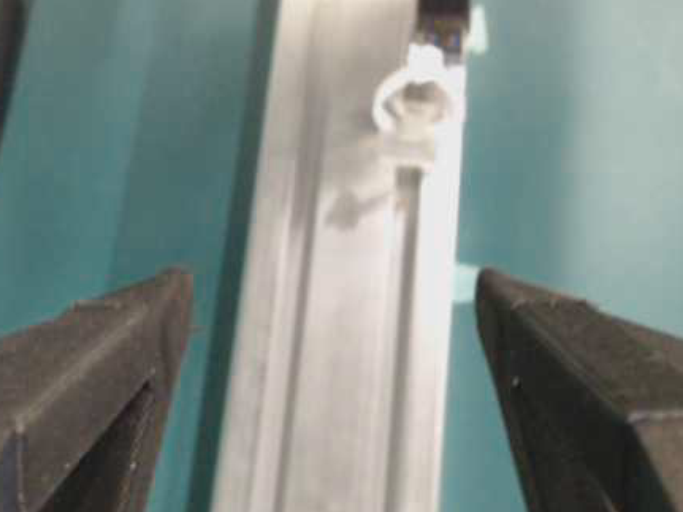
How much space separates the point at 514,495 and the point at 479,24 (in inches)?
6.28

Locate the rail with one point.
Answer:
(352, 376)

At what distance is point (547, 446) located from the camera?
128 mm

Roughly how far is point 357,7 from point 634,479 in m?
0.263

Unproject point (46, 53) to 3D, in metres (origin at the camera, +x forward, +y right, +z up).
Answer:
(0.338, -0.099, 0.068)

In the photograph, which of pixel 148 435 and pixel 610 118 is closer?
pixel 148 435

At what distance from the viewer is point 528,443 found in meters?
0.136

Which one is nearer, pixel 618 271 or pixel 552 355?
pixel 552 355

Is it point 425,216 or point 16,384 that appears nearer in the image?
point 16,384

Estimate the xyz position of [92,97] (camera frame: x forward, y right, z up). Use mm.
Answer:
(333, -82, 52)

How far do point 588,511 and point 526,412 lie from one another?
0.022 metres

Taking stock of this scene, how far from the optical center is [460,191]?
0.327 m

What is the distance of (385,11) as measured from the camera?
32.6cm

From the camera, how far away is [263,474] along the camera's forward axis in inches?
10.96

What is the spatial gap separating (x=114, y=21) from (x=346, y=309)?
13.3 centimetres

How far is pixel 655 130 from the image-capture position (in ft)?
1.106

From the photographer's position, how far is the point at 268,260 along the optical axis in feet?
0.970

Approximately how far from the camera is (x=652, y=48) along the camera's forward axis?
0.348m
